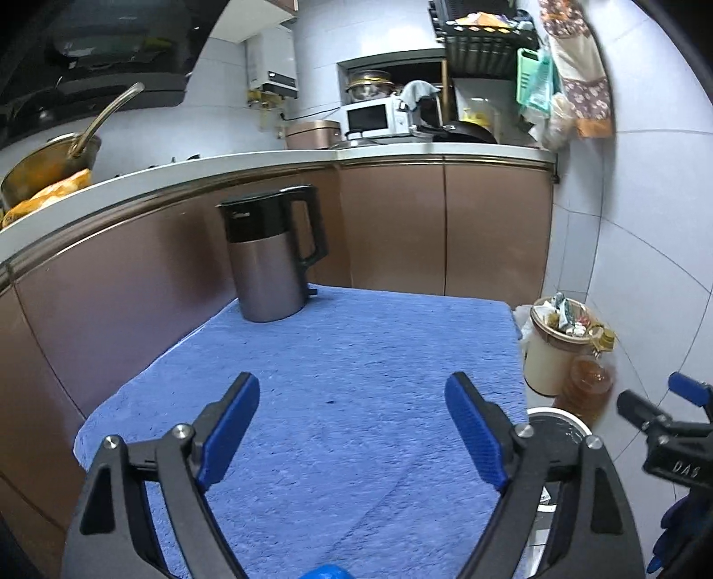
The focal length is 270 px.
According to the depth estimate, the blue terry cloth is 0.23 m from the camera.
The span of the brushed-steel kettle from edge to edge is 0.19 m.
